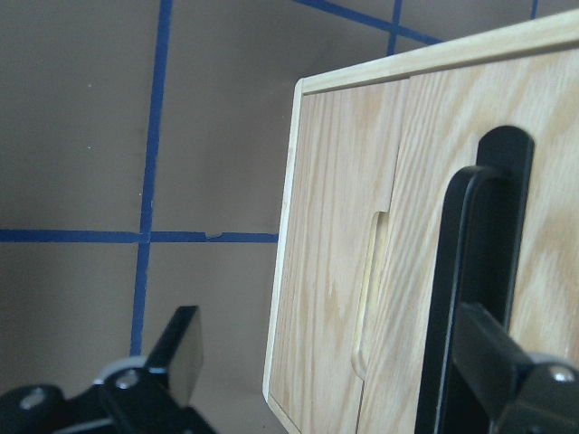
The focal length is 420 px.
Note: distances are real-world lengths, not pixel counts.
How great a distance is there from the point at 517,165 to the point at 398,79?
11.8 centimetres

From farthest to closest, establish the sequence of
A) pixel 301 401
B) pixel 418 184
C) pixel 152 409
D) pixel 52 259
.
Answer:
pixel 301 401
pixel 52 259
pixel 418 184
pixel 152 409

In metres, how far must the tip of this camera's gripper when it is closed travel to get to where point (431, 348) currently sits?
0.08

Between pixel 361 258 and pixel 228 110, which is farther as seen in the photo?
pixel 228 110

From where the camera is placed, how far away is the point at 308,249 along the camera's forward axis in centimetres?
37.6

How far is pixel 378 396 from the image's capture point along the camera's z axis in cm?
27.4

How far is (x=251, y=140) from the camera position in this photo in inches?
15.80

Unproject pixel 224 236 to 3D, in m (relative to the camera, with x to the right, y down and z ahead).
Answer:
(-0.069, 0.020, 0.407)

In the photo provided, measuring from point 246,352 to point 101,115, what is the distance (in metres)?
0.27

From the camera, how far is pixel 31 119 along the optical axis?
0.32 m

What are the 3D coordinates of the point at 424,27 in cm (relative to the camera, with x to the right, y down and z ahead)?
(14.4, -21.3, 47.7)

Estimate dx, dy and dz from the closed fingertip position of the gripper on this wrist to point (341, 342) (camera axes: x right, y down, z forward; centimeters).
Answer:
(2.2, 5.8, 16.4)

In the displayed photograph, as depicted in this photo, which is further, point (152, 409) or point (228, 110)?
point (228, 110)

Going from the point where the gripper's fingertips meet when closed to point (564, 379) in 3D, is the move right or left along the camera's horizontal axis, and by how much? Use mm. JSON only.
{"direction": "right", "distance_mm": 51}

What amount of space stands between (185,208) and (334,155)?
0.470ft

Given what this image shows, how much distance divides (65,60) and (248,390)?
0.35 metres

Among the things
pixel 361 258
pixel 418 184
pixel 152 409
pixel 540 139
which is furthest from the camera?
pixel 361 258

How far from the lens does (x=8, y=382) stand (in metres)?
0.34

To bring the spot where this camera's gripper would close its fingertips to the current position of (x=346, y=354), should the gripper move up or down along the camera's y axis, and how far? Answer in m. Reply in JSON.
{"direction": "down", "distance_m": 0.065}

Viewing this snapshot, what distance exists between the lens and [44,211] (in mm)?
333

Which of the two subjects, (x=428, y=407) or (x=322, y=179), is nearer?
(x=428, y=407)

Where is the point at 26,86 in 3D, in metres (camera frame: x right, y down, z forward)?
(-0.201, -0.096, 0.313)

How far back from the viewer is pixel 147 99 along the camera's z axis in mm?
353

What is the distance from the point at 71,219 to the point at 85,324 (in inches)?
3.62

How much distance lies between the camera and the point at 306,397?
0.37 metres

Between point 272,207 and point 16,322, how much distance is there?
238 millimetres

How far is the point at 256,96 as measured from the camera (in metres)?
0.40
